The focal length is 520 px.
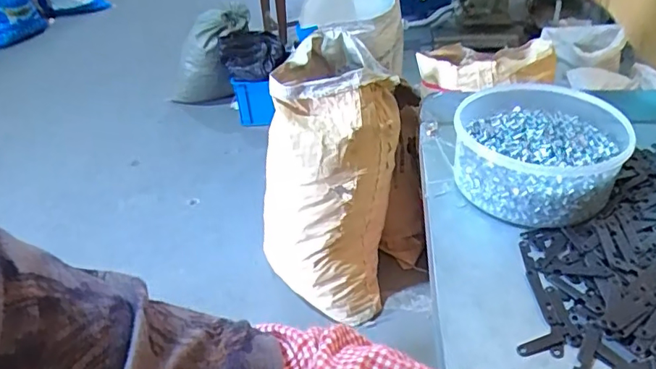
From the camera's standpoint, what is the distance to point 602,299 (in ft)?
1.25

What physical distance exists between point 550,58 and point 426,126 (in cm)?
78.6

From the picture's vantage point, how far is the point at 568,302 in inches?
15.28

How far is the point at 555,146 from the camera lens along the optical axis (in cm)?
47.7

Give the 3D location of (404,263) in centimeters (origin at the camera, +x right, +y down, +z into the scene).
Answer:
(22.7, 23.3, 155.5)

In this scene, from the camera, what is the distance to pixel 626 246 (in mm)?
418

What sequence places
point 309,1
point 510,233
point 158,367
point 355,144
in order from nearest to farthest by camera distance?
point 158,367
point 510,233
point 355,144
point 309,1

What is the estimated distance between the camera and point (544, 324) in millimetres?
373

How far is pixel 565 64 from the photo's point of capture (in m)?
1.93

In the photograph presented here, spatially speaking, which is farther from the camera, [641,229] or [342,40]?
[342,40]

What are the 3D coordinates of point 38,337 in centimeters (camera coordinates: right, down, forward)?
(-10.9, 5.8, 19.7)

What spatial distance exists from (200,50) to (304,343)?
2.06m

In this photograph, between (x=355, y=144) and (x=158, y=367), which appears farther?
(x=355, y=144)

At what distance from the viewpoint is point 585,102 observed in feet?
1.69

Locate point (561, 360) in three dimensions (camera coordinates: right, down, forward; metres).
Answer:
(0.157, 0.119, 0.353)

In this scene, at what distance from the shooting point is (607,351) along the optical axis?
35.2cm

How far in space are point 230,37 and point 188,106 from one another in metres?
0.49

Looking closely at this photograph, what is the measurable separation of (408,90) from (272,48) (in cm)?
78.9

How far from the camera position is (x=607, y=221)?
0.45 metres

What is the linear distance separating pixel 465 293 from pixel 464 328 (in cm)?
3.1

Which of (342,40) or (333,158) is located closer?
(333,158)

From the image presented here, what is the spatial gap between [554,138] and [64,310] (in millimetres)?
431

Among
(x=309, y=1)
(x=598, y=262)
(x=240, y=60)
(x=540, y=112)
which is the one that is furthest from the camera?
(x=240, y=60)
